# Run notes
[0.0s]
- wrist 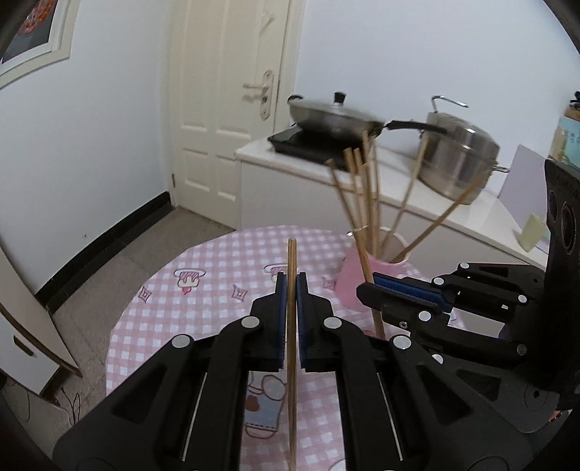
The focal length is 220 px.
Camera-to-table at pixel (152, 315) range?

26 centimetres

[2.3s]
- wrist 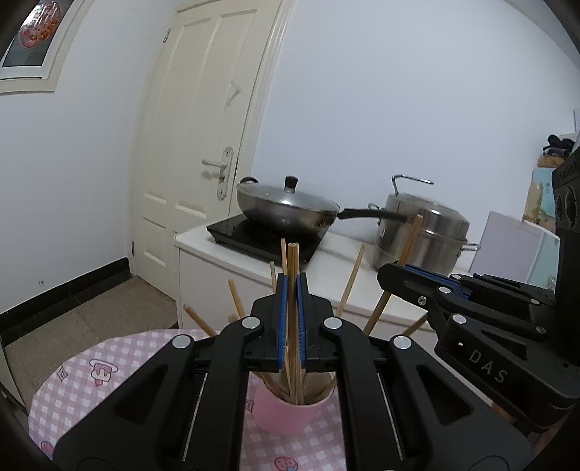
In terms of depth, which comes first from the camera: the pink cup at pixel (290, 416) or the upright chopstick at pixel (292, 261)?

The upright chopstick

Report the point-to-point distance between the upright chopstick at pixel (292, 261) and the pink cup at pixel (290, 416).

18 centimetres

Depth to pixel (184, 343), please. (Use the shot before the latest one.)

6 centimetres

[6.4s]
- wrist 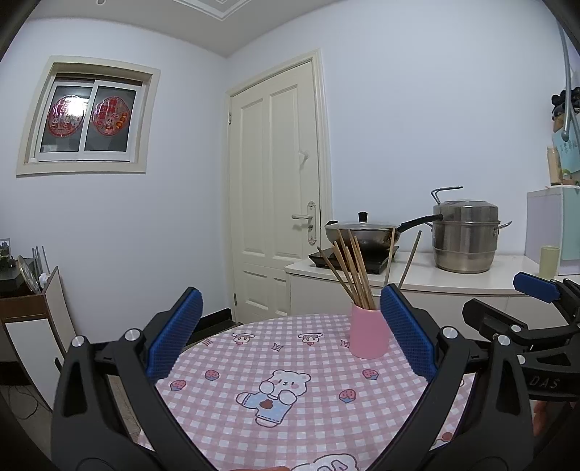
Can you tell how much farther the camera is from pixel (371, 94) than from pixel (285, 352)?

64 centimetres

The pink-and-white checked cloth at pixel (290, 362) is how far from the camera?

36 centimetres

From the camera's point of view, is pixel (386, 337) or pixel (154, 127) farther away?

Pixel (154, 127)

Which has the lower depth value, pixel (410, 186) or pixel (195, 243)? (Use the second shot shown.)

Pixel (195, 243)

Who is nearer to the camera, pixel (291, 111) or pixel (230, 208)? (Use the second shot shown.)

Pixel (291, 111)

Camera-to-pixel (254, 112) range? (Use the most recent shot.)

156 centimetres

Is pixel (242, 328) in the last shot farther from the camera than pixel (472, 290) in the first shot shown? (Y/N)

Y

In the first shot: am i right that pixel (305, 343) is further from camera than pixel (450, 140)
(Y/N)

N

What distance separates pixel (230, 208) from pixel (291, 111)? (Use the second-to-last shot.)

52 centimetres

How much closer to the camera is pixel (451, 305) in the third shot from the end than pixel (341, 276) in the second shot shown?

45 centimetres

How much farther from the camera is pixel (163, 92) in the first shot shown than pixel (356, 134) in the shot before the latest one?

31 centimetres

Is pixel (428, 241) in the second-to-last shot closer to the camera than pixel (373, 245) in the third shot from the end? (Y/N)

N

